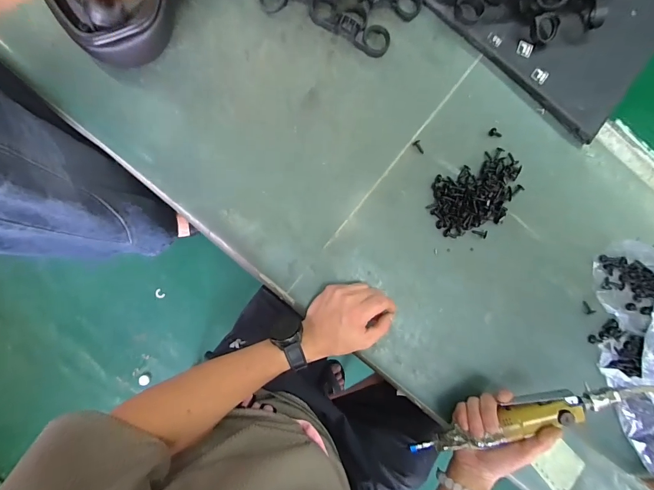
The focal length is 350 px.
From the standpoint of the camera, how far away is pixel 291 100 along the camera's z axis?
1.662 ft

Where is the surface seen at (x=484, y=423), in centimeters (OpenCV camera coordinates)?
(20.0, 22.7, 44.7)

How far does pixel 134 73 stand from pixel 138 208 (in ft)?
0.933

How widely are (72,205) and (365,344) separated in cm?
47.0

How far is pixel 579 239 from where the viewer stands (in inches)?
21.33

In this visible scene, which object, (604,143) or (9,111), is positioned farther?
(604,143)

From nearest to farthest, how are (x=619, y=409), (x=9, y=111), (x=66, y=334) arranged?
(x=9, y=111) < (x=619, y=409) < (x=66, y=334)

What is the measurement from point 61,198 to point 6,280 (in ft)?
2.854

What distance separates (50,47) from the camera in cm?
47.2

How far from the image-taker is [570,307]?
546 millimetres

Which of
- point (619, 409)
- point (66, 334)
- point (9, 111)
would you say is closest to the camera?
point (9, 111)

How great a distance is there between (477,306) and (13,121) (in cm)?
67.6

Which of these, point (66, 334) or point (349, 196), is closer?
point (349, 196)

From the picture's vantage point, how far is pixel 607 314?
54.5 centimetres

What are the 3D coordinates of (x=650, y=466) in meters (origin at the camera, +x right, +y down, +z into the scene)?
(0.486, 0.334, 0.528)

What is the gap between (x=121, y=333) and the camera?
1.133 m

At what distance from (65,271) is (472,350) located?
1.164m

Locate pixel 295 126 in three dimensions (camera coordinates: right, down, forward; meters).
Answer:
(-0.045, -0.170, 0.504)

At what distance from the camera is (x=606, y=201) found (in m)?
0.545

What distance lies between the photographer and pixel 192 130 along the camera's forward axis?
0.489 m

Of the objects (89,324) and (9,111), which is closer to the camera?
(9,111)

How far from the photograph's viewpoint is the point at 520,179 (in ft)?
1.737

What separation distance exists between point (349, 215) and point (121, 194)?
0.437 meters
